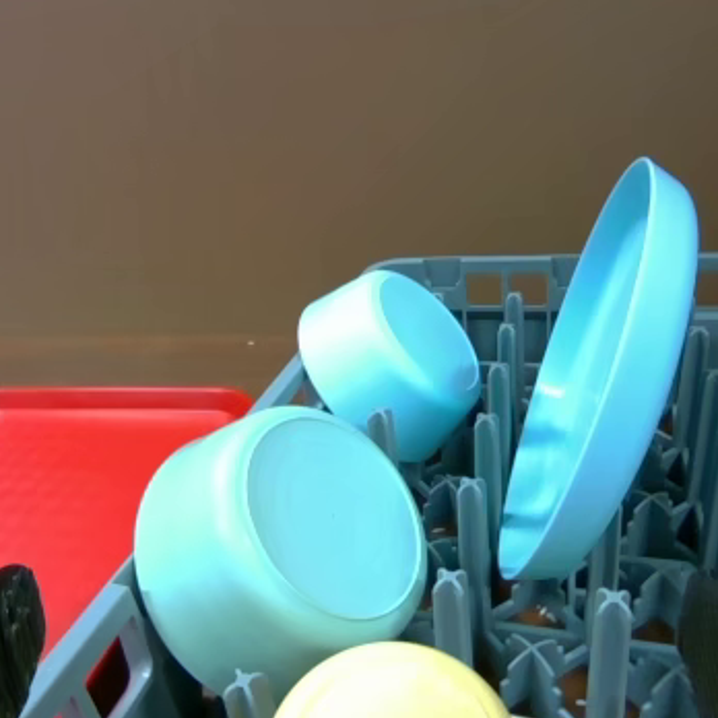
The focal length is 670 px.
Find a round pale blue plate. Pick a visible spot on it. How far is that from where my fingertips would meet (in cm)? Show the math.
Where the fingertips would meet: pixel (359, 601), depth ~ 9.5 cm
Round pale blue plate: pixel (562, 504), depth ~ 21.9 cm
Ahead = object depth - fingertip depth = 21.9 - 9.5 = 12.4 cm
Right of the fingertips ~ 6.6 cm
Down from the fingertips ~ 1.4 cm
Distance = sqrt(ahead**2 + right**2 + down**2) = sqrt(12.4**2 + 6.6**2 + 1.4**2) = 14.1 cm
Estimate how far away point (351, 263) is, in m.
0.627
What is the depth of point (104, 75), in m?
0.597
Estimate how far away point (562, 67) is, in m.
0.521
